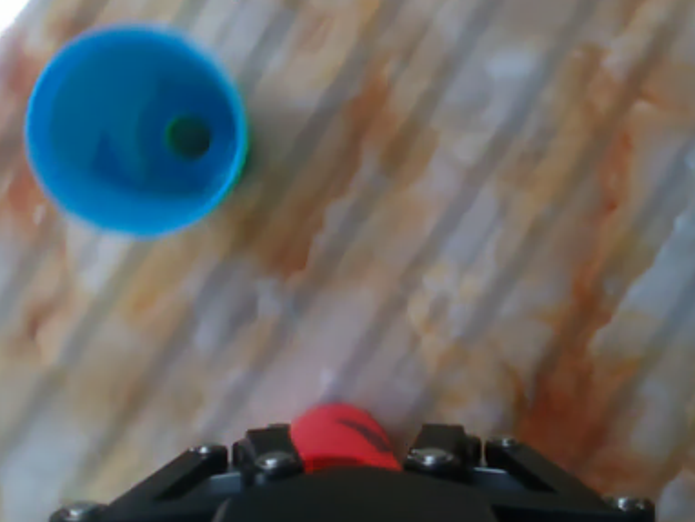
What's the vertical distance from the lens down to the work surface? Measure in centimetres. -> 39.6
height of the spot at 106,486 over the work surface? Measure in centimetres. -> 0.0
